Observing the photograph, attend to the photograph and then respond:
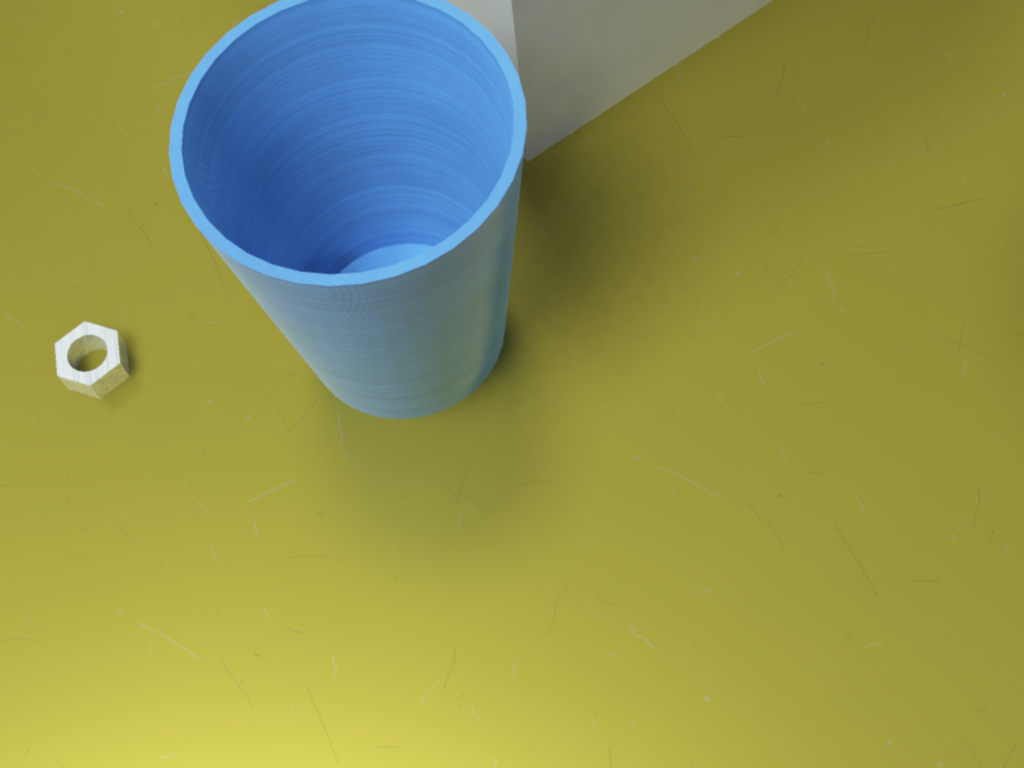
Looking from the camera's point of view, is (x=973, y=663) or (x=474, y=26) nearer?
(x=474, y=26)

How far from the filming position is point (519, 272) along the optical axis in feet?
1.533

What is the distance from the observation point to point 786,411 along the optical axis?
1.450ft

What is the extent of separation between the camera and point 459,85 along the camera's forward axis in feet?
1.297

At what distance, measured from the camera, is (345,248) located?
462 millimetres

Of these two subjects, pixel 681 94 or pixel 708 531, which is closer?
pixel 708 531

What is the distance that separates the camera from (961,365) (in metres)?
0.444

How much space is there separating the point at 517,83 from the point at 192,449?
0.522 ft

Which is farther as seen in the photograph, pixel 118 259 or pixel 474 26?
pixel 118 259

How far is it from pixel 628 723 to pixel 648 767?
13 mm

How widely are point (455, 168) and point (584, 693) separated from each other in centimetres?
15.2

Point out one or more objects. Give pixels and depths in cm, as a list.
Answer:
- nut (82,346): 46.1 cm

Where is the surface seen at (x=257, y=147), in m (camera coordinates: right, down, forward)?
(-0.069, -0.064, 0.404)

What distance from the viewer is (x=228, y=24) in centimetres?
51.6

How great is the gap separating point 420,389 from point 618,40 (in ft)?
0.421

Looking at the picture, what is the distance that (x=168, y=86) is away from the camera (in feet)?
1.662

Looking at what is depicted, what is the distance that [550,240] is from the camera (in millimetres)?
471

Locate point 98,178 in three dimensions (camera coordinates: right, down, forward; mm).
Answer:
(-136, -68, 493)
